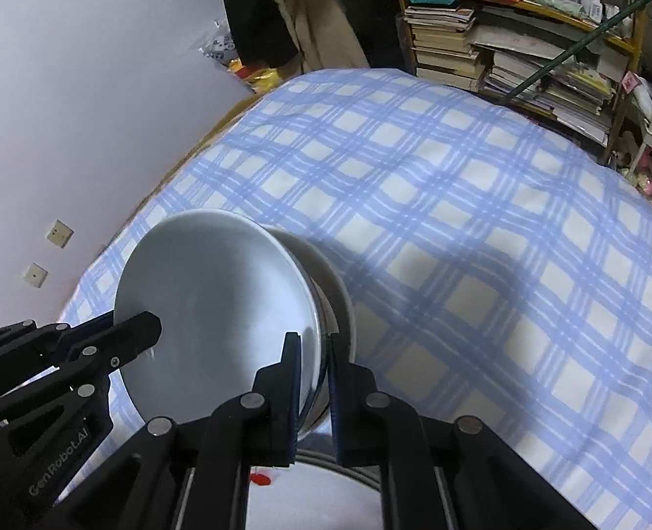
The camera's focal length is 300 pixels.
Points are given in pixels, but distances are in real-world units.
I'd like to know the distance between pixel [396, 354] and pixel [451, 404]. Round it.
5 centimetres

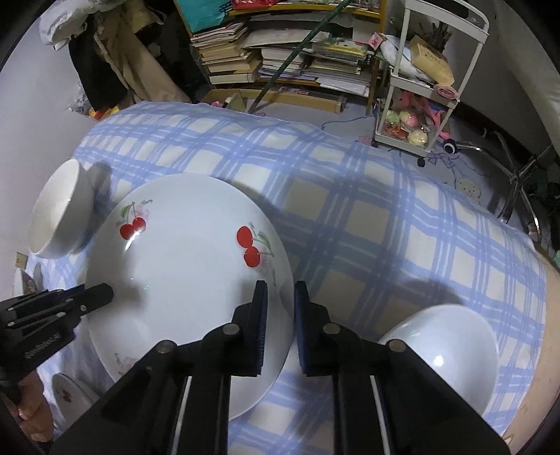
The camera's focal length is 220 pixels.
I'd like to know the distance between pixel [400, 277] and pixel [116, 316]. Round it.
23 centimetres

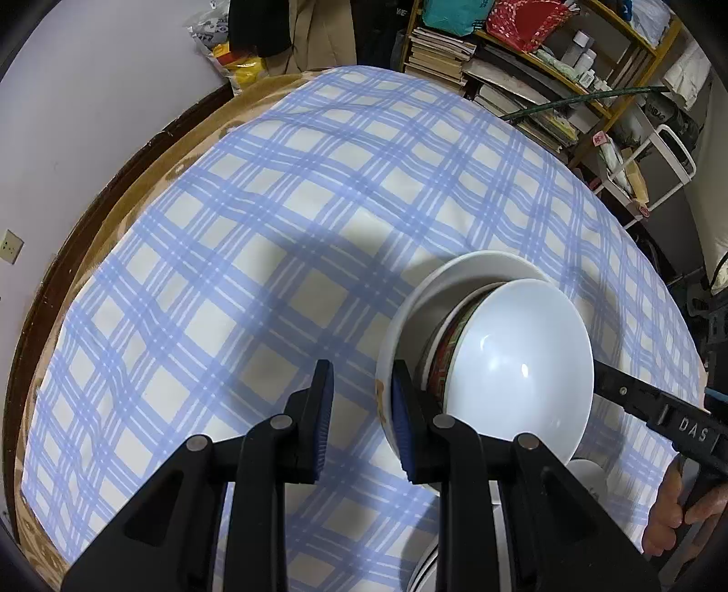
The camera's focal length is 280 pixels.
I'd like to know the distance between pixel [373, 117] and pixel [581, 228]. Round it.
25 centimetres

